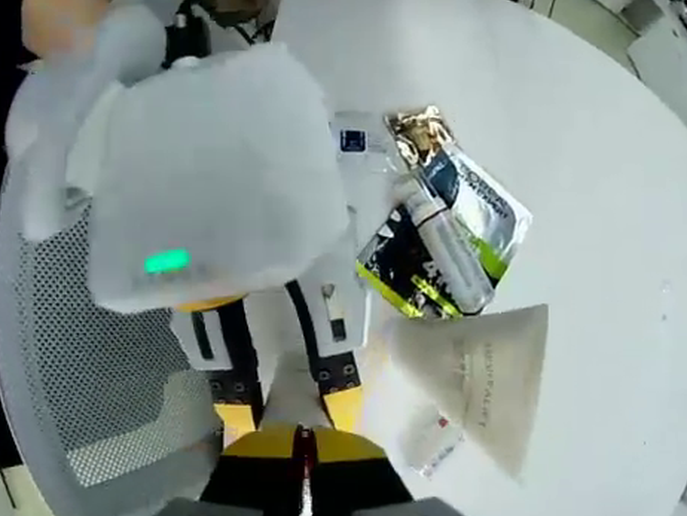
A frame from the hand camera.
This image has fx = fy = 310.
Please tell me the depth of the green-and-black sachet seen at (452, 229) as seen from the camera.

23.9 cm

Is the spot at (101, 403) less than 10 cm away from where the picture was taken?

no

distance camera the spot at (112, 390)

18.6 cm

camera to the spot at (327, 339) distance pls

13.8 cm

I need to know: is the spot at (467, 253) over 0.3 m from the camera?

no

